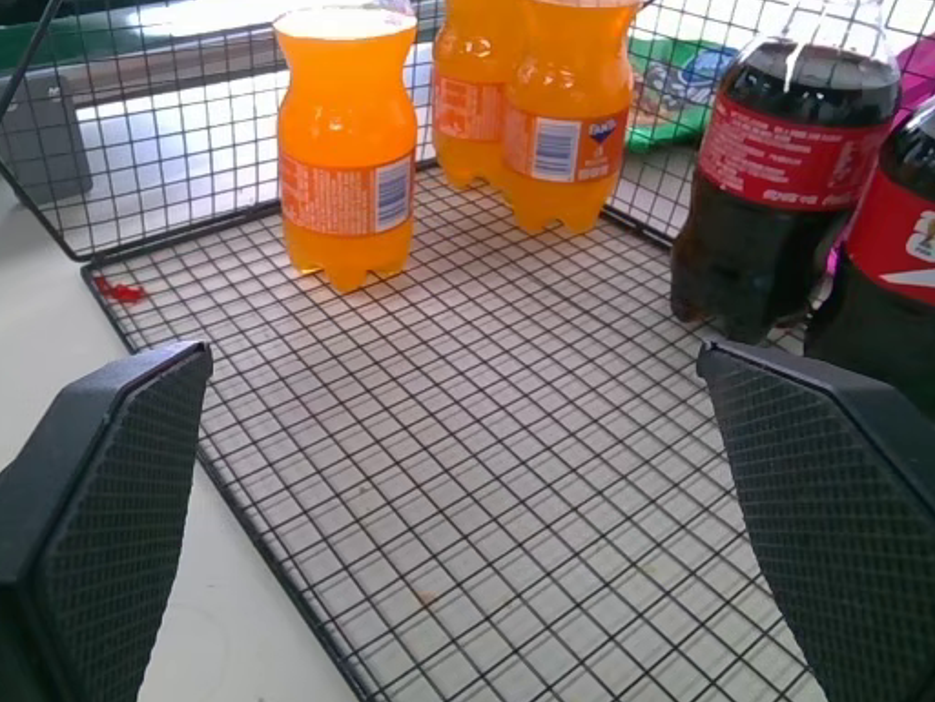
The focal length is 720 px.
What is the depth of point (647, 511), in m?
0.242
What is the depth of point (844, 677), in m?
0.071
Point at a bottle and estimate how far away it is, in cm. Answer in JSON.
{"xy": [345, 31], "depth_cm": 27.9}
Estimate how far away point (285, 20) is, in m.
0.283
